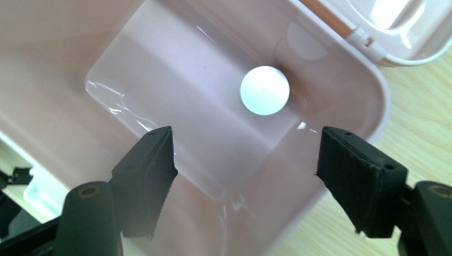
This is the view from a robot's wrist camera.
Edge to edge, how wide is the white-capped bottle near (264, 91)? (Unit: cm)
4.0

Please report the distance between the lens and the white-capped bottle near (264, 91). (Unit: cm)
18.8

